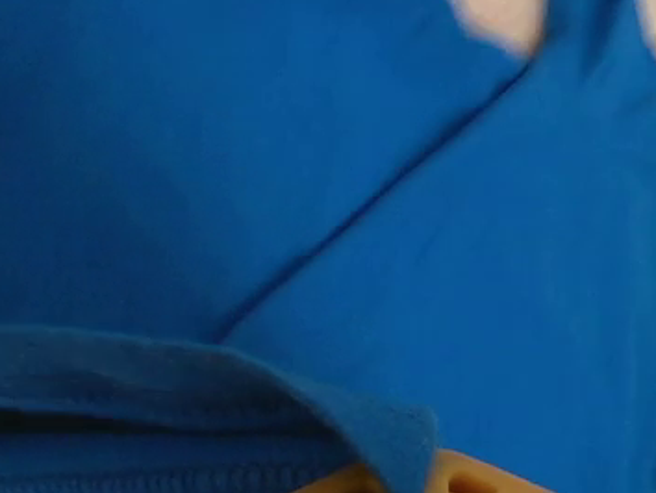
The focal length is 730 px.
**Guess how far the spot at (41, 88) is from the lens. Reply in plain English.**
The depth of the spot at (41, 88) is 22.8 centimeters.

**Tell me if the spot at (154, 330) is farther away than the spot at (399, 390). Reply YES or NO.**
NO

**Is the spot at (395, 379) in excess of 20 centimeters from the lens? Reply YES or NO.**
YES

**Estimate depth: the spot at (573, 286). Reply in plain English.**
The z-distance from the camera to the spot at (573, 286) is 43.5 centimeters.

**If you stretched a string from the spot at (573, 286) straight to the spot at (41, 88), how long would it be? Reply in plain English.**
The spot at (573, 286) and the spot at (41, 88) sit about 32.5 centimeters from each other.

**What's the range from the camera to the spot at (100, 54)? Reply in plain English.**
The depth at the spot at (100, 54) is 24.0 centimeters.

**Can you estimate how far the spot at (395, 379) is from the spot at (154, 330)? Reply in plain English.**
The estimated distance from the spot at (395, 379) to the spot at (154, 330) is 12.0 centimeters.

